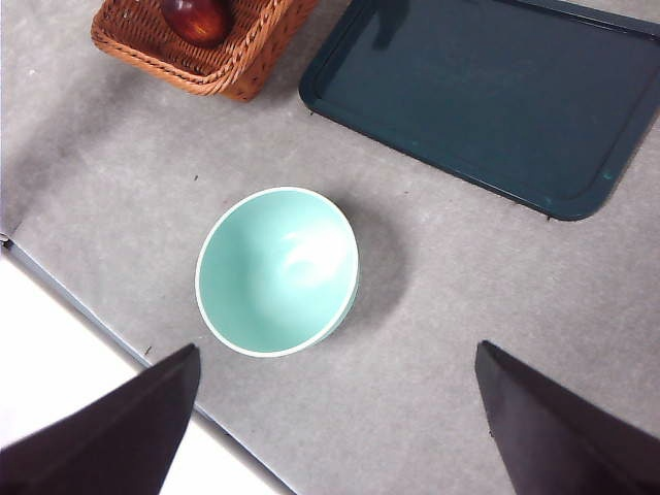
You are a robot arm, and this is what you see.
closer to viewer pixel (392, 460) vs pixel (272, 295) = pixel (392, 460)
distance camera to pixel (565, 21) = 36.4 cm
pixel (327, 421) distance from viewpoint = 32.8 cm
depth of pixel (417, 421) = 31.1 cm
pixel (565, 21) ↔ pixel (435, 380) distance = 29.3 cm
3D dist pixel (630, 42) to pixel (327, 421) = 35.4 cm
